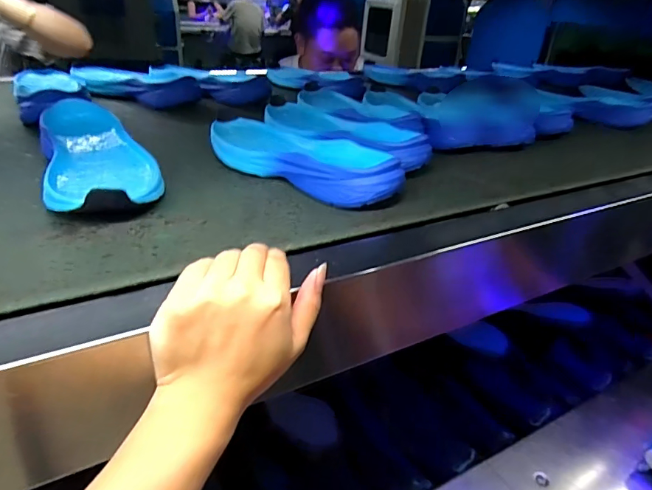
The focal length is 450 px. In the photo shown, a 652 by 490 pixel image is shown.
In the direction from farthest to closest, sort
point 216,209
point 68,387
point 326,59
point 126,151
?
1. point 326,59
2. point 68,387
3. point 126,151
4. point 216,209

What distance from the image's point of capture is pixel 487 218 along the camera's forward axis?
423mm

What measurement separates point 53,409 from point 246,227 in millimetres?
563

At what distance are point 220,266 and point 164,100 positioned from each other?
542 mm

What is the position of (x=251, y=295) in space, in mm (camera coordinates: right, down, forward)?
(-44, 29, 262)

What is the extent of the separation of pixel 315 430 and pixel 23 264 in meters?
0.44

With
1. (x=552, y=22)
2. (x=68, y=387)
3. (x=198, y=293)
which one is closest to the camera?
(x=198, y=293)

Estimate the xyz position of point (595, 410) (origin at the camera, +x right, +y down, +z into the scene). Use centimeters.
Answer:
(46.6, 28.6, 77.7)

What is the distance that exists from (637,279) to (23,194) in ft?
4.50

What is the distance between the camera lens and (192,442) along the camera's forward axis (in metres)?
0.23

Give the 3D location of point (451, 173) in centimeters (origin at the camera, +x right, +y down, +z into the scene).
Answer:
(15.1, -8.6, 54.4)

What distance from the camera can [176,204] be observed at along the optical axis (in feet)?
1.37

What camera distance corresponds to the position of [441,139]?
59.6 cm

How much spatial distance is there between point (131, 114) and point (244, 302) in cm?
54.2

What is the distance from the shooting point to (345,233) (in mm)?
386

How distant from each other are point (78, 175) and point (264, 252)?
23.6cm

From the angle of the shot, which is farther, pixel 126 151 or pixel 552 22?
pixel 552 22

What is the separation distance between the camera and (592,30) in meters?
1.48

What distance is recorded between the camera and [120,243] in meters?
0.35

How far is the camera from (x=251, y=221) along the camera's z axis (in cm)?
39.6

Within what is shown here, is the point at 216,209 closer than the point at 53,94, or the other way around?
the point at 216,209

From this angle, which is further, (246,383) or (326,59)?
(326,59)

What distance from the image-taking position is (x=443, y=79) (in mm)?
976
